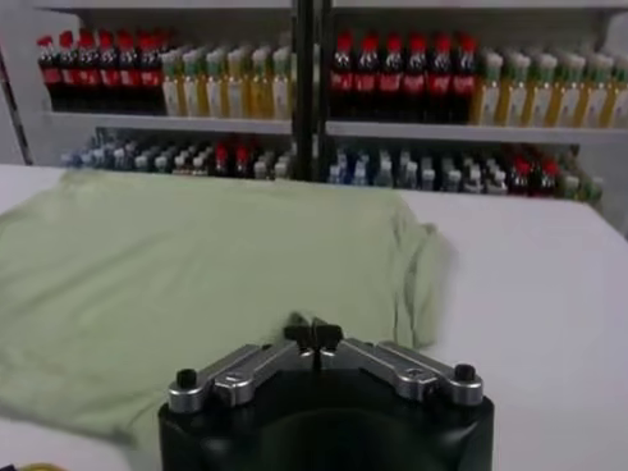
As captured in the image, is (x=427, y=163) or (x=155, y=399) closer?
(x=155, y=399)

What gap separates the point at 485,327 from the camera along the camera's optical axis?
388 millimetres

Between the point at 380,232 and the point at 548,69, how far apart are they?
0.988 meters

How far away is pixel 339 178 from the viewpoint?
1.403 metres

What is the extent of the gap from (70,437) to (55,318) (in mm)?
140

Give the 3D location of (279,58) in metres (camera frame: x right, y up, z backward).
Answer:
(-0.106, 0.541, -1.298)

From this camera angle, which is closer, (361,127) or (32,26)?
(361,127)

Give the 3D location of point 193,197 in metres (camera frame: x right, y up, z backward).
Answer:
(-0.177, 0.055, -0.620)

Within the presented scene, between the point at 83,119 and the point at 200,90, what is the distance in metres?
0.427

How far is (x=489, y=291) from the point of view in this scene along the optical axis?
436 millimetres

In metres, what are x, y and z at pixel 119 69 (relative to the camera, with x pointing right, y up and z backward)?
(-0.631, 0.537, -1.356)

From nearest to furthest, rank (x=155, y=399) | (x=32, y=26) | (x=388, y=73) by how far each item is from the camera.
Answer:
1. (x=155, y=399)
2. (x=388, y=73)
3. (x=32, y=26)

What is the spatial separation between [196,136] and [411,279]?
55.48 inches

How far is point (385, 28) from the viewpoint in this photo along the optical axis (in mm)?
1463

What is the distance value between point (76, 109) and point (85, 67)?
0.149 meters

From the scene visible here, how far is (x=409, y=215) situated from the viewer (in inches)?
22.61

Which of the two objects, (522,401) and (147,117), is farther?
(147,117)

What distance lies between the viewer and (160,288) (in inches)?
16.78

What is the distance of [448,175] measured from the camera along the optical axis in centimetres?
135.2

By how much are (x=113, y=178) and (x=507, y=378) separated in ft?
2.049

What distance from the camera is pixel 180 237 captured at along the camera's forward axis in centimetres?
52.0

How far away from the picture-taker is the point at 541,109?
1.246 metres

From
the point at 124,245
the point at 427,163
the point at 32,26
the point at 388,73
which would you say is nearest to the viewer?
the point at 124,245
